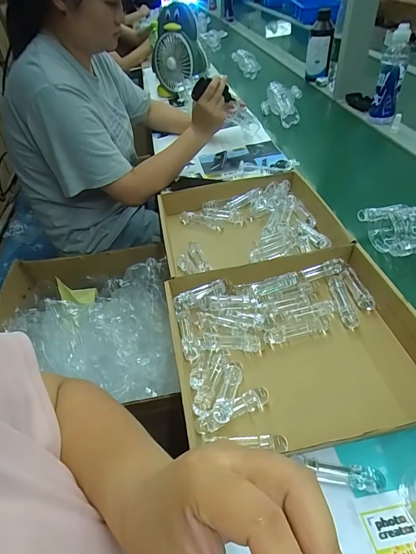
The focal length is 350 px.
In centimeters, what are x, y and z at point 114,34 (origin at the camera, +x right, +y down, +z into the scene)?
(-23.6, -61.4, 88.1)

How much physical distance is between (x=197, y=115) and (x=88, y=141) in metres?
0.257

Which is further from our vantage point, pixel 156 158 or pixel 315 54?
pixel 315 54

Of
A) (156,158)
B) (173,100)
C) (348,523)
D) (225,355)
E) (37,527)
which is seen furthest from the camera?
(173,100)

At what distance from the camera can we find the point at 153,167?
83.8 centimetres

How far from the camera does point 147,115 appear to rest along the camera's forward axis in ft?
3.662

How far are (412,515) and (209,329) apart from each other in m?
0.305

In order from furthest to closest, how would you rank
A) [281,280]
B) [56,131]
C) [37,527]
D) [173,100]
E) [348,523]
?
[173,100], [56,131], [281,280], [348,523], [37,527]

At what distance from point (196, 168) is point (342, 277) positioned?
1.746ft

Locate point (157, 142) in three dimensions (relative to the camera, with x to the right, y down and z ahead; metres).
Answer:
(-0.163, -0.438, 1.131)

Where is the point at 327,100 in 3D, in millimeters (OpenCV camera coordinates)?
(439, -646, 1294)

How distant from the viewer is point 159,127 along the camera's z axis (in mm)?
1151

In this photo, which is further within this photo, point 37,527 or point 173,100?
point 173,100

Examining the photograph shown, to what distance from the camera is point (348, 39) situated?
116.7 cm

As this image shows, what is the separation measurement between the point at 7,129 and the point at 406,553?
39.00 inches

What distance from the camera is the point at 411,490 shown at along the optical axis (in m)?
0.364

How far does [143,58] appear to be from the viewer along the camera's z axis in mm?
2009

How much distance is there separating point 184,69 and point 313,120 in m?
0.554

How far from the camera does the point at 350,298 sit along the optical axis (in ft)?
1.766

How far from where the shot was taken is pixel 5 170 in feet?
7.228

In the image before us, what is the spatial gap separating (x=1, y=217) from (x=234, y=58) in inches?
60.29

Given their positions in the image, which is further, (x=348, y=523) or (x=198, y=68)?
(x=198, y=68)

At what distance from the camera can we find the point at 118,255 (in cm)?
86.5
